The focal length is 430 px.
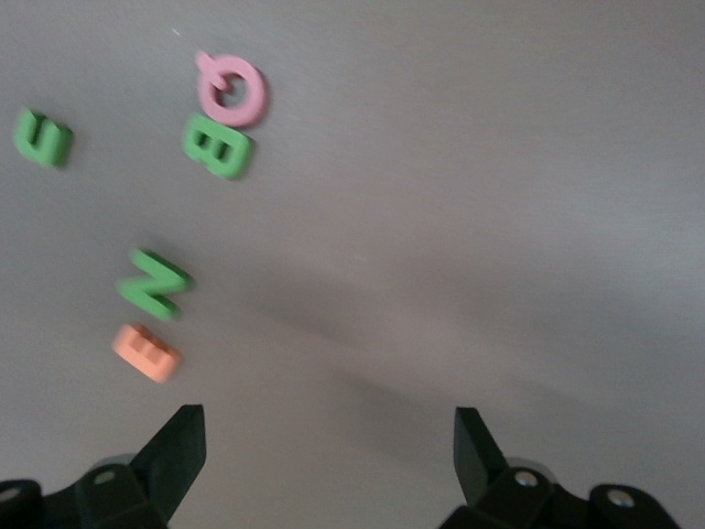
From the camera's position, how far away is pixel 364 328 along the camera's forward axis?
9.17 inches

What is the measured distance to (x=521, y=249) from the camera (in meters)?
0.21

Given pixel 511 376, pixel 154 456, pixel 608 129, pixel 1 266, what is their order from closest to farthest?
1. pixel 154 456
2. pixel 608 129
3. pixel 511 376
4. pixel 1 266

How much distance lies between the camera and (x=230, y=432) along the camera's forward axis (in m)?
0.26

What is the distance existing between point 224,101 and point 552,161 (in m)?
0.17

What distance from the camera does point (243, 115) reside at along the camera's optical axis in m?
0.21

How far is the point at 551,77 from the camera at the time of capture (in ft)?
0.65

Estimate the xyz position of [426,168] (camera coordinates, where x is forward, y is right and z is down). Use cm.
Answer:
(21.2, 3.5, -5.0)

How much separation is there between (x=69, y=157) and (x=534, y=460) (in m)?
0.31

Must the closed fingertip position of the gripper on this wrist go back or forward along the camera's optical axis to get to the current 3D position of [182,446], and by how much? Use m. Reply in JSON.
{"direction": "back", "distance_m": 0.032}

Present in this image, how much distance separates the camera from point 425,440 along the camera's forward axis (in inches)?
9.53

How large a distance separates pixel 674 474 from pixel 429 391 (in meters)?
0.14

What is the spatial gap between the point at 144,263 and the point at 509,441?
0.22m

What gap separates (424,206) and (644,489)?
0.20m

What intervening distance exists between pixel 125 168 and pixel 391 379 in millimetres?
187

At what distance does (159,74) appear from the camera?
0.22 m

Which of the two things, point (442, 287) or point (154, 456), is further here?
point (442, 287)

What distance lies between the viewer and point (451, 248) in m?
0.22

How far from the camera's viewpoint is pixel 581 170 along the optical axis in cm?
20.4

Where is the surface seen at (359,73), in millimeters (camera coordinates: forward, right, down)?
(207, 2, -95)

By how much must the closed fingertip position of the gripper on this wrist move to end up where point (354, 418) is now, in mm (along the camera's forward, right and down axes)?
(80, 9, 23)

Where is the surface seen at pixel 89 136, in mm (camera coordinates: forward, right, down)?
(230, -145, -72)

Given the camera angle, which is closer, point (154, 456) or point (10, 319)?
point (154, 456)

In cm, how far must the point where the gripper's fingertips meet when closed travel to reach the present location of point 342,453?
9.7

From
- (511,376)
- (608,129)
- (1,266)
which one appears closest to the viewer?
(608,129)

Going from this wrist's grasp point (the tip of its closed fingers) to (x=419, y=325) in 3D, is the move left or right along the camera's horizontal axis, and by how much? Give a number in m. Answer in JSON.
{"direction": "right", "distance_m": 0.044}

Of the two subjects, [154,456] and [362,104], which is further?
[362,104]
